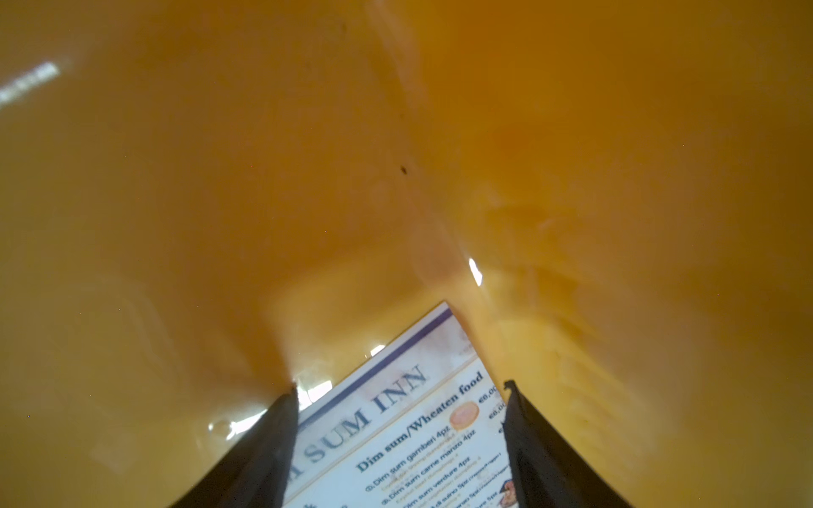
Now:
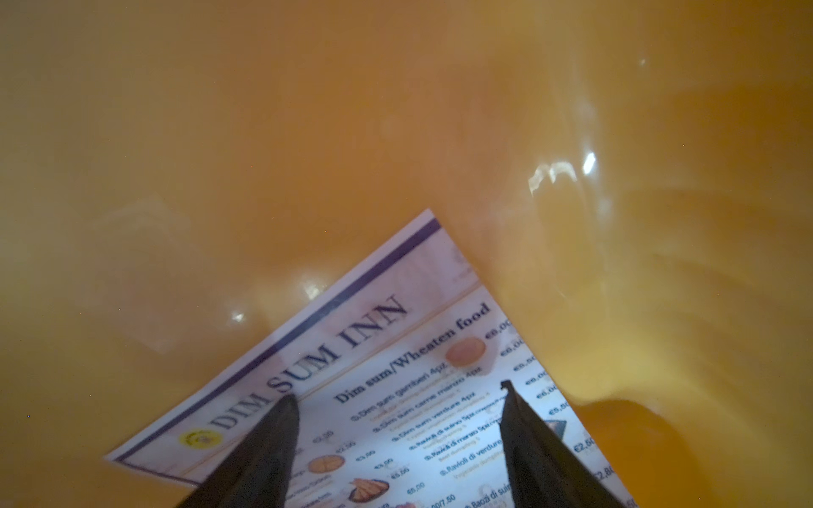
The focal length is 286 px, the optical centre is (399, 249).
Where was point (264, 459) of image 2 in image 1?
on the gripper
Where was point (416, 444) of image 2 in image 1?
out of view
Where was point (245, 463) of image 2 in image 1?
on the gripper
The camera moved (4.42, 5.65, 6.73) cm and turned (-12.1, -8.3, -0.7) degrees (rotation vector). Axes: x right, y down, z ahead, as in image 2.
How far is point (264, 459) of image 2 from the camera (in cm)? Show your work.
Same point in image 1: it moves with the camera, so can't triangulate
Depth by eye ≈ 7.2 cm
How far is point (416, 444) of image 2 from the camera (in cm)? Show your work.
Same point in image 1: out of view, so can't triangulate
Depth by eye ≈ 12.0 cm
